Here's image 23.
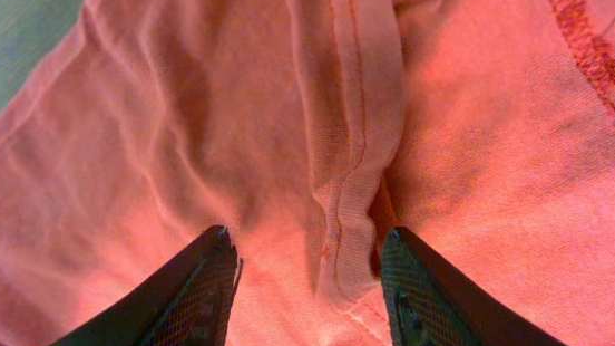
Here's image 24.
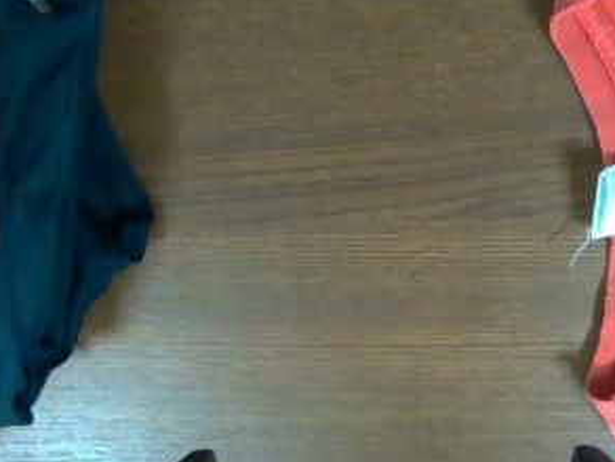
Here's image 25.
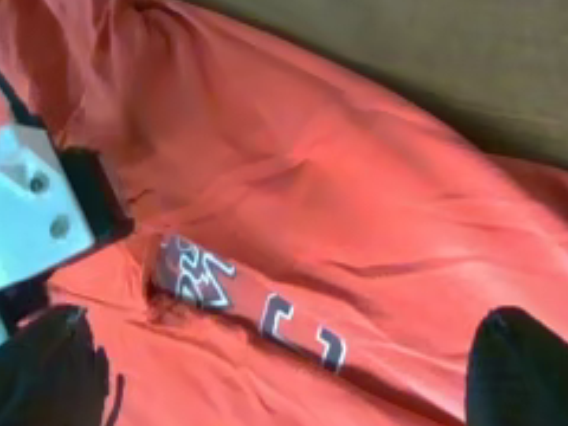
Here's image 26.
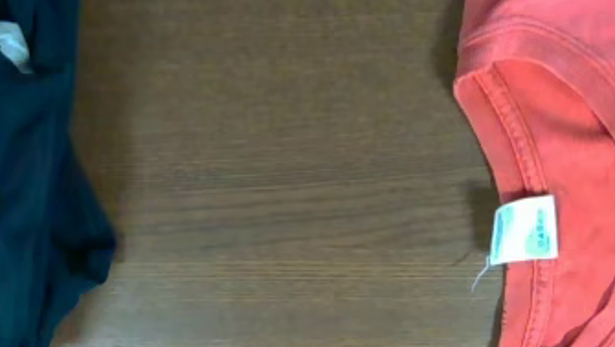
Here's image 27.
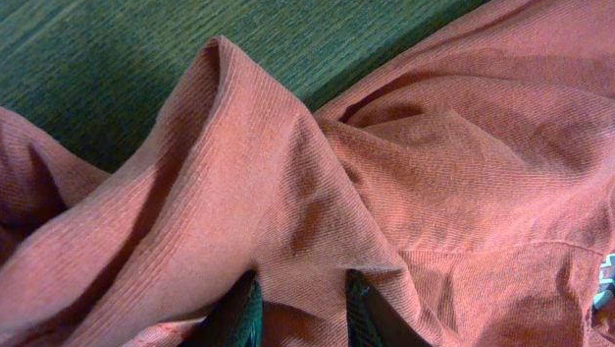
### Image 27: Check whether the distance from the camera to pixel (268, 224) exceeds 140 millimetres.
No

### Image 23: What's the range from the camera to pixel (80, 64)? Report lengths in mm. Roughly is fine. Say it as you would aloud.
One hundred ninety-four millimetres

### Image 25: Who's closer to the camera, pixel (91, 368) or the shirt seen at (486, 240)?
Pixel (91, 368)

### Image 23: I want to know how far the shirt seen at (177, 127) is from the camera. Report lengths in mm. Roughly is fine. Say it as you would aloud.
One hundred sixty-seven millimetres

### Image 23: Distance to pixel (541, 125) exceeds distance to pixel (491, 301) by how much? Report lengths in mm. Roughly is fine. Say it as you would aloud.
Forty-five millimetres

